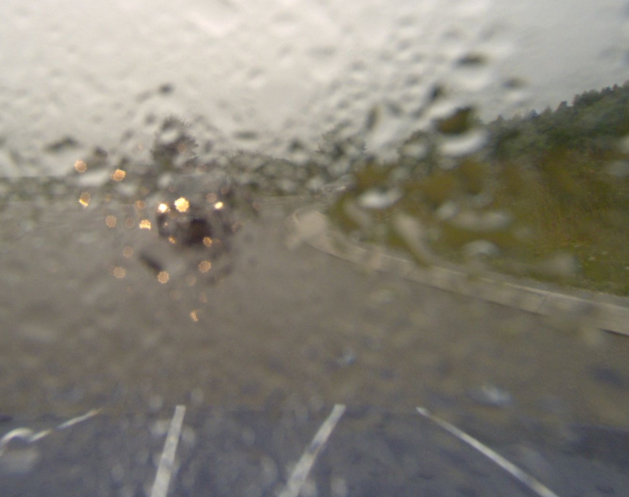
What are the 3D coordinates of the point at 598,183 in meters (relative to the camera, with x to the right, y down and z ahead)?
(4.88, -1.30, 10.24)

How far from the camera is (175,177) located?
32.2 metres

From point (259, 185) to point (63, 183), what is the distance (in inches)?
760

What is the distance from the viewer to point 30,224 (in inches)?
579

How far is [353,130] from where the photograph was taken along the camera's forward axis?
37594 mm

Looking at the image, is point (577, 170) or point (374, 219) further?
point (577, 170)

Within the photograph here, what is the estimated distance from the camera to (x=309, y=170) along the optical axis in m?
35.2

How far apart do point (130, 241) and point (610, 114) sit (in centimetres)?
9318

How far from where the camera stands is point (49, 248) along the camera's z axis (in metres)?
9.40

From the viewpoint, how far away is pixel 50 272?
23.3ft

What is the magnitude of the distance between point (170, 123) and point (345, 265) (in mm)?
27071

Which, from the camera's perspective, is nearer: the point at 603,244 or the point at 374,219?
the point at 603,244

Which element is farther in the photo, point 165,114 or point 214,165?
point 214,165

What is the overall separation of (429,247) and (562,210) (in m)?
2.48

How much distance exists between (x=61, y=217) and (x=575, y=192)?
16.1 m

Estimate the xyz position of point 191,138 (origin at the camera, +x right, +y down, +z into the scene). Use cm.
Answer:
(-858, -753, 3140)

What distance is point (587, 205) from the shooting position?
9.19m

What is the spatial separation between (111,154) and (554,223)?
24543 mm

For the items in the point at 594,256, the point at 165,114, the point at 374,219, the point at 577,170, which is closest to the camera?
the point at 594,256

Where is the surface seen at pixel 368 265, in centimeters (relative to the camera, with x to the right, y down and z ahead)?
(67, 21, 748)

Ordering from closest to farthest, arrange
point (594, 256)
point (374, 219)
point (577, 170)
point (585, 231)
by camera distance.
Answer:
point (594, 256)
point (585, 231)
point (374, 219)
point (577, 170)

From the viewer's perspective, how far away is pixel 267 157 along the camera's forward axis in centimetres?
4103

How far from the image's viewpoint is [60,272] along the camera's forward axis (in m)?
7.20
